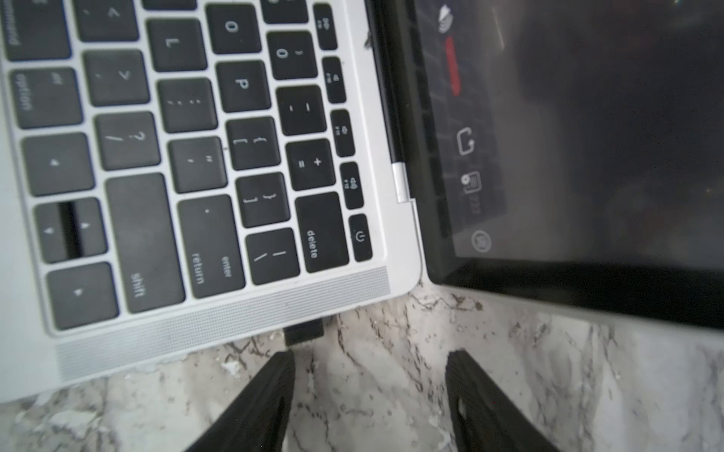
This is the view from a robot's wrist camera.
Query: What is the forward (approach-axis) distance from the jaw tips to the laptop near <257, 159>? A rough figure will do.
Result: 3 cm.
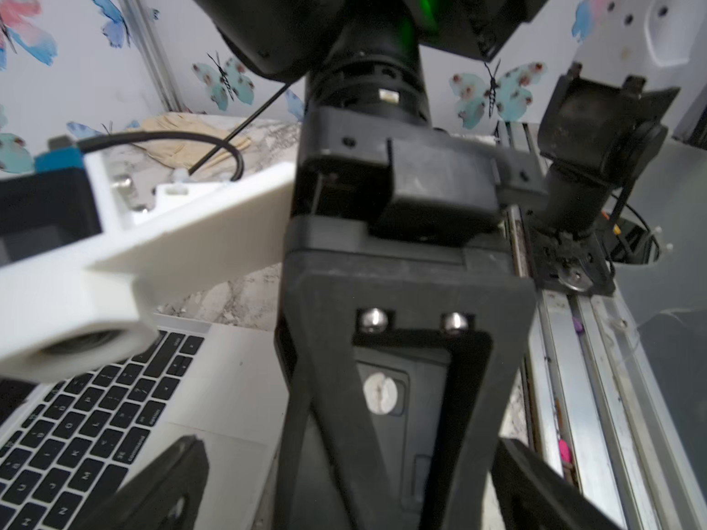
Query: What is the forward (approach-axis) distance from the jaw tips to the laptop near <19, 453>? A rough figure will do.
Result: 8 cm.
